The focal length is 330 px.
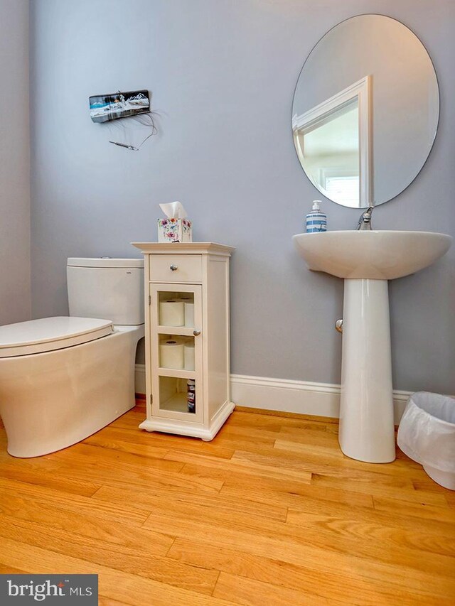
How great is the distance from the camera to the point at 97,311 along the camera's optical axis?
169 centimetres

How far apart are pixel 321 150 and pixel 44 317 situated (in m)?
1.81

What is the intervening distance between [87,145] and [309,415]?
1.86m

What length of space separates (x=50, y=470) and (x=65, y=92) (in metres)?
1.96

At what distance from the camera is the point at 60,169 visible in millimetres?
1956

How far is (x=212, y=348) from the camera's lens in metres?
1.41

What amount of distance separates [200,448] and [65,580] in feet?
2.05

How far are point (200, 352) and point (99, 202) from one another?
1105mm

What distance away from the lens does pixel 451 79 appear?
4.33 feet

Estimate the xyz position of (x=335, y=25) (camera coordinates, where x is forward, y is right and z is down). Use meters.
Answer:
(1.43, 0.46, -1.19)

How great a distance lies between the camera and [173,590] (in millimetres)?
732

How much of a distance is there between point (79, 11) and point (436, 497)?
109 inches

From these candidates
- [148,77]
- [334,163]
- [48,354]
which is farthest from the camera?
[148,77]

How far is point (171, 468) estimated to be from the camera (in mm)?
1183

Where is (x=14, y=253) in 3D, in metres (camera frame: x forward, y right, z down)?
(1.95, -1.24, -0.29)

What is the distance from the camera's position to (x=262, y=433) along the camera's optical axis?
143cm

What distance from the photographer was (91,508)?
98 cm

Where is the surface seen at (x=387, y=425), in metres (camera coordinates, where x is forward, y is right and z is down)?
(1.21, 0.57, 0.44)

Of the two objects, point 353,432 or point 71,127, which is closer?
point 353,432

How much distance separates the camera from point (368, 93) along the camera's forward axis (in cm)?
140

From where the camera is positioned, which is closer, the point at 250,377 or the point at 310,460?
the point at 310,460

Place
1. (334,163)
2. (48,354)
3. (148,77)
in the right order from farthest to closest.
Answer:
(148,77) → (334,163) → (48,354)

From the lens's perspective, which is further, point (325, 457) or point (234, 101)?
point (234, 101)
